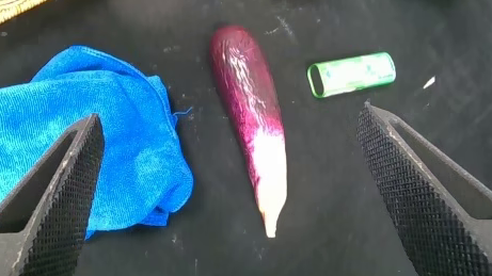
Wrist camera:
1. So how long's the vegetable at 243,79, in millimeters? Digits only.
149
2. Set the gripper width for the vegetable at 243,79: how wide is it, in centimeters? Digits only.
3.6
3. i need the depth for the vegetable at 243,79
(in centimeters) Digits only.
26.7
